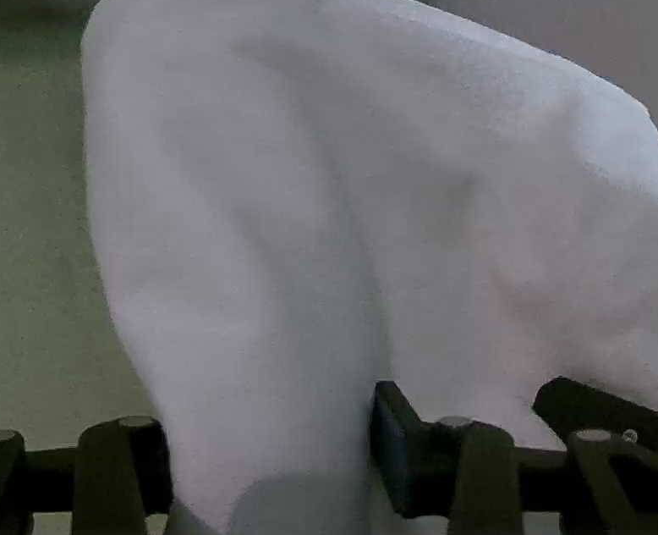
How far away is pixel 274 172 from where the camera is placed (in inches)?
4.96

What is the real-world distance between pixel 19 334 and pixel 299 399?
21.7 centimetres

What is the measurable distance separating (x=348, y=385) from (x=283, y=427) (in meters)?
0.019

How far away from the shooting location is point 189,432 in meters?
0.105

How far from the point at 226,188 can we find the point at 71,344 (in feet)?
0.665

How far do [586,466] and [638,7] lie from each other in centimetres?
35.4

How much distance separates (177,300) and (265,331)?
17mm

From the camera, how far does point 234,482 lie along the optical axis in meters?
0.104

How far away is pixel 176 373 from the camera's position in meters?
0.108

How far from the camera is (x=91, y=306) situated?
304mm

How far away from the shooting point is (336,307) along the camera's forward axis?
0.415 ft

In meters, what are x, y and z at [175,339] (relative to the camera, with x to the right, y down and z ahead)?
(-0.028, 0.013, 0.110)

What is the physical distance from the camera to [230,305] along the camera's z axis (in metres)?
0.112

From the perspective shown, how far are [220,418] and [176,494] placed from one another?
1.6 cm

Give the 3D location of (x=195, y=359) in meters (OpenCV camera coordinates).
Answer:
(-0.024, 0.016, 0.109)

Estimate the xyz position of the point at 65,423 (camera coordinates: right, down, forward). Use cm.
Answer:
(-11.8, 7.3, 26.0)

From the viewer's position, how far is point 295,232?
0.124 m

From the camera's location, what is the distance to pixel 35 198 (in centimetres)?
32.6
